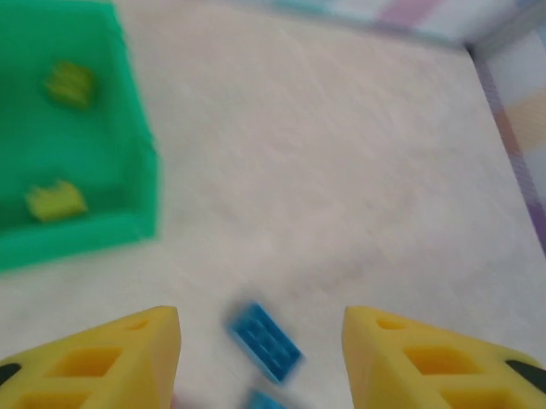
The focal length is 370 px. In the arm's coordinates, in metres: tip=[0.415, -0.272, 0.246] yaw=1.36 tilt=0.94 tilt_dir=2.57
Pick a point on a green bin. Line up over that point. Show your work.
Green bin: pixel (106, 233)
Going straight down, the gripper lands at: (133, 336)
Gap right in the image ≈ -0.032 m
Gap up in the image ≈ 0.068 m
Image right, in the arm's axes = (cos(yaw), sin(yaw)) = (cos(1.36), sin(1.36)) = (0.209, 0.978)
Image up, in the arm's axes = (-sin(yaw), cos(yaw)) = (-0.978, 0.209)
Move = gap right × image right + gap up × image up = -0.032 × (0.209, 0.978) + 0.068 × (-0.978, 0.209) = (-0.073, -0.017) m
Target = tip + move = (0.415, -0.272) + (-0.073, -0.017) = (0.342, -0.289) m
Length of the move = √((-0.073)² + (-0.017)²) = 0.075 m
Already lined up (within 0.02 m)? 0.075 ≥ 0.02, so no
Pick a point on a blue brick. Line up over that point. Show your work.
Blue brick: pixel (263, 339)
Going straight down, the gripper lands at: (133, 336)
Gap right in the image ≈ 0.101 m
Gap up in the image ≈ -0.002 m
Image right, in the arm's axes = (cos(yaw), sin(yaw)) = (cos(1.36), sin(1.36)) = (0.209, 0.978)
Image up, in the arm's axes = (-sin(yaw), cos(yaw)) = (-0.978, 0.209)
Move = gap right × image right + gap up × image up = 0.101 × (0.209, 0.978) + (-0.002) × (-0.978, 0.209) = (0.023, 0.098) m
Target = tip + move = (0.415, -0.272) + (0.023, 0.098) = (0.438, -0.174) m
Length of the move = √(0.023² + 0.098²) = 0.101 m
Already lined up (within 0.02 m)? 0.101 ≥ 0.02, so no
